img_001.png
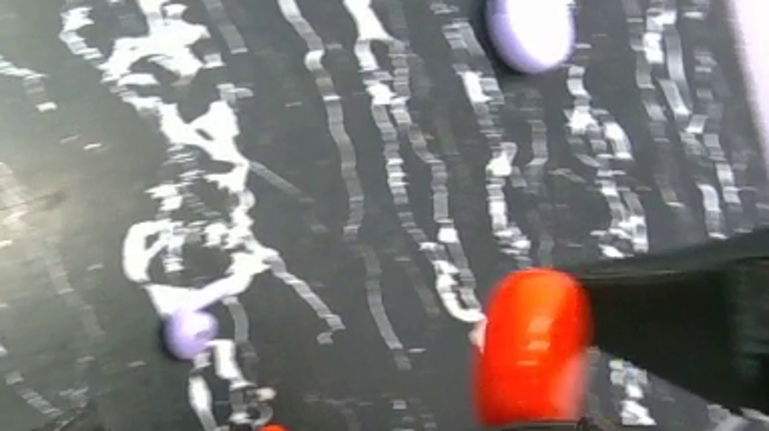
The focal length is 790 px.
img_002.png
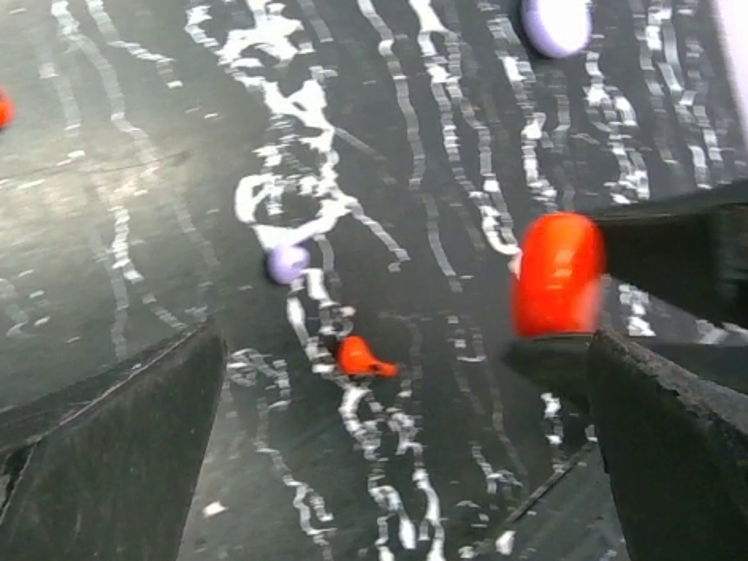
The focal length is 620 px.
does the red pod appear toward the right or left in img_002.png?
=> Right.
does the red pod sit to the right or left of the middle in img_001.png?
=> Right.
